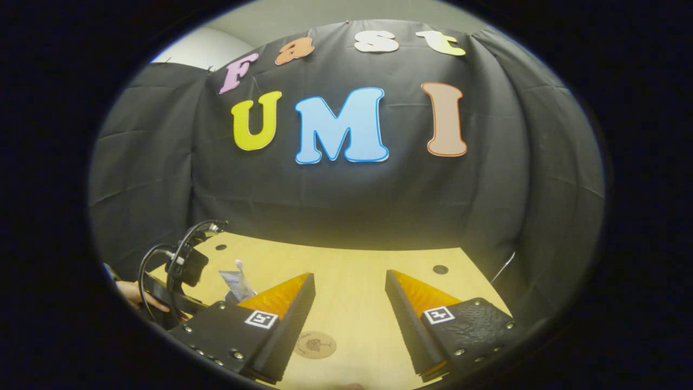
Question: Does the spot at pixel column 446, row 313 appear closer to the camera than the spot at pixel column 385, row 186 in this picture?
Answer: yes

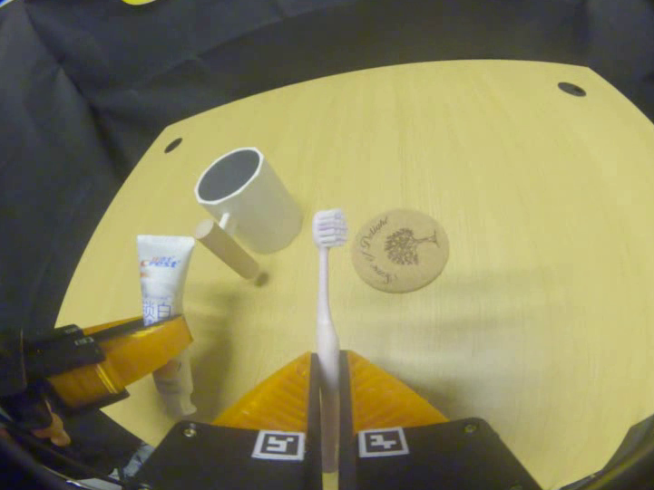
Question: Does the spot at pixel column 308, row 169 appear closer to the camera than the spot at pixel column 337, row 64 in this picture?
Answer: yes

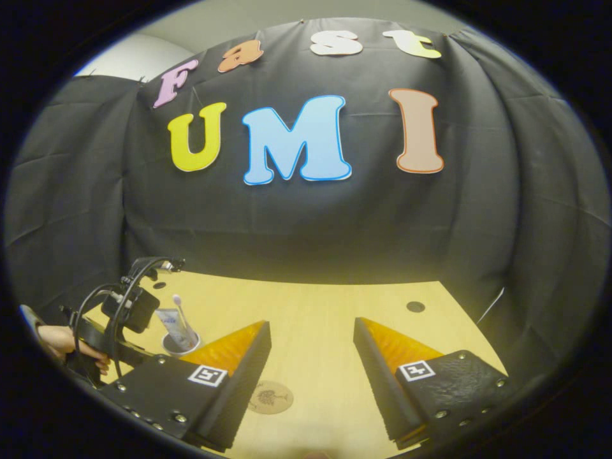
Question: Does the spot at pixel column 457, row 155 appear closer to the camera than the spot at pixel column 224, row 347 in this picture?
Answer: no

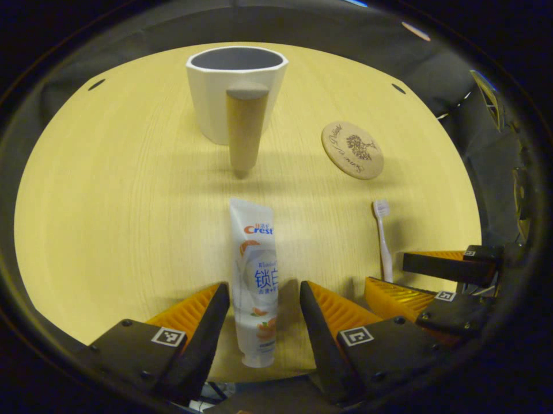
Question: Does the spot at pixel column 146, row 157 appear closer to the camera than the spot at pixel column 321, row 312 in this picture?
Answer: no

